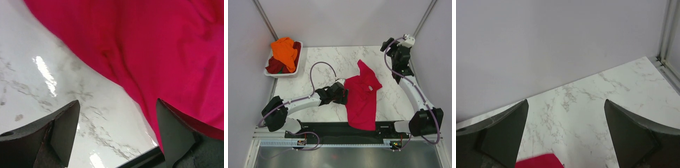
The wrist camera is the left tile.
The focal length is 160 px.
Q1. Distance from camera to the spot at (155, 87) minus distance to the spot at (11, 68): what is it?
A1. ~0.036 m

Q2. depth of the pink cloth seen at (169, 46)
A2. ~0.211 m

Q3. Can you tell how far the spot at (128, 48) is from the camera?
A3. ~0.200 m

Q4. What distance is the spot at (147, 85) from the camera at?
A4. ~0.212 m

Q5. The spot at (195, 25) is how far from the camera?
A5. ~0.210 m

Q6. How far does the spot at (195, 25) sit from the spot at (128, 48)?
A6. ~0.099 m

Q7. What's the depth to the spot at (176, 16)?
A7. ~0.202 m

